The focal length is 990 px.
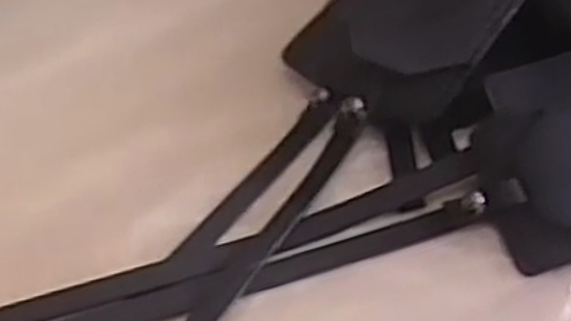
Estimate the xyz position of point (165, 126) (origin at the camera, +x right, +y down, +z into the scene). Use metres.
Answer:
(-0.049, -0.014, 0.403)

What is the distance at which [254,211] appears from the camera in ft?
1.220

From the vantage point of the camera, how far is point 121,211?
0.377 m

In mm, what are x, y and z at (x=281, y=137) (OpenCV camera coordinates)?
(-2, -9, 395)

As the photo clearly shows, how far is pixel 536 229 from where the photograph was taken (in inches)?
13.99

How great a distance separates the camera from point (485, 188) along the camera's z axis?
0.367 meters

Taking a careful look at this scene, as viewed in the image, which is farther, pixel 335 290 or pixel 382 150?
pixel 382 150

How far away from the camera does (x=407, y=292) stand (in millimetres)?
342

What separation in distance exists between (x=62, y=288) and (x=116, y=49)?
12.2 cm

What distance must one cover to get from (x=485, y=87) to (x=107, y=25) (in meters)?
0.171

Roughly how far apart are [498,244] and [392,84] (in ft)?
0.255

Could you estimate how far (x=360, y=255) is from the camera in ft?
1.164

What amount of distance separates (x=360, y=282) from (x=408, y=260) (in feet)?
0.066

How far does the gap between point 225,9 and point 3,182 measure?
0.434 ft

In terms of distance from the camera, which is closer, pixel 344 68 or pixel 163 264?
pixel 163 264

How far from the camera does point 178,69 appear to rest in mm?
425

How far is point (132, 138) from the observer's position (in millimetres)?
399

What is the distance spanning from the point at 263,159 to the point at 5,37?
135mm

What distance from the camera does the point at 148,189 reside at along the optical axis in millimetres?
383

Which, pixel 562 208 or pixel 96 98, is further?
pixel 96 98

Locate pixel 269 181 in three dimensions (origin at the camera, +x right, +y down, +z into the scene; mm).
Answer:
(-6, 8, 382)
